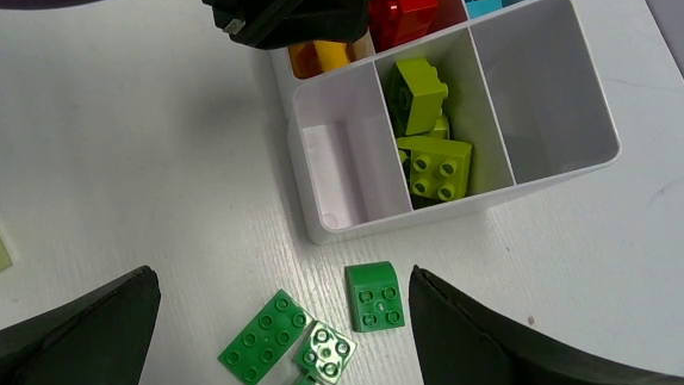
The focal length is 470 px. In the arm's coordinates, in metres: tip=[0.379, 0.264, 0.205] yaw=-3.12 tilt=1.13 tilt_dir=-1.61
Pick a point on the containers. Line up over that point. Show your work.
Containers: pixel (541, 78)
Where the gripper would land: (262, 312)
Gap right in the picture ≈ 0.156 m
Gap up in the picture ≈ 0.131 m
Picture right, in the arm's axes = (cos(yaw), sin(yaw)) = (cos(-3.12), sin(-3.12)) = (-1.000, -0.022)
Picture up, in the arm's axes = (-sin(yaw), cos(yaw)) = (0.022, -1.000)
Move = gap right × picture right + gap up × picture up = 0.156 × (-1.000, -0.022) + 0.131 × (0.022, -1.000) = (-0.153, -0.134) m
New position = tip + move = (0.379, 0.264) + (-0.153, -0.134) = (0.226, 0.130) m
Length of the move = √((-0.153)² + (-0.134)²) = 0.203 m
Lined up before the move (within 0.02 m)? 0.203 ≥ 0.02, so no
